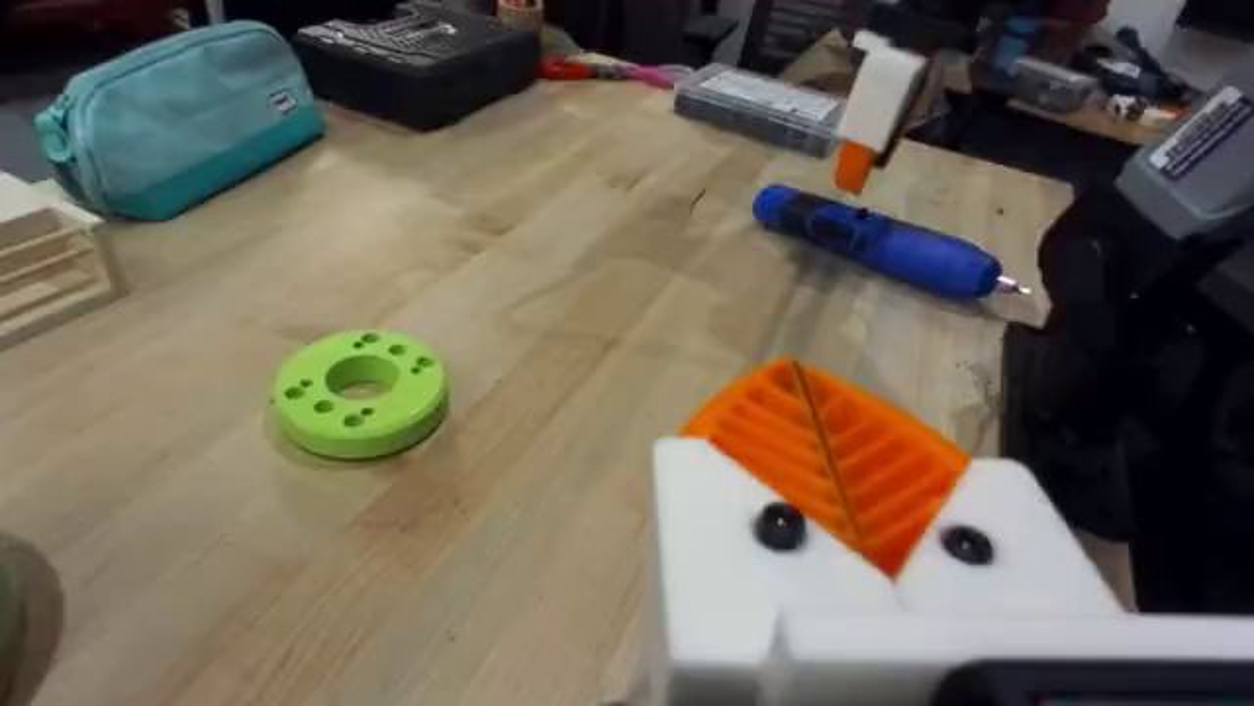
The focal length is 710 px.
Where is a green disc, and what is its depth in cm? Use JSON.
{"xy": [359, 395], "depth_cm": 40.0}
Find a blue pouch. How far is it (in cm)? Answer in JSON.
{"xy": [192, 110], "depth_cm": 53.3}
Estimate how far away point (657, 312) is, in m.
0.51
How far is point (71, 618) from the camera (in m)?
0.28
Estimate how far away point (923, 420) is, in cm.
45.4
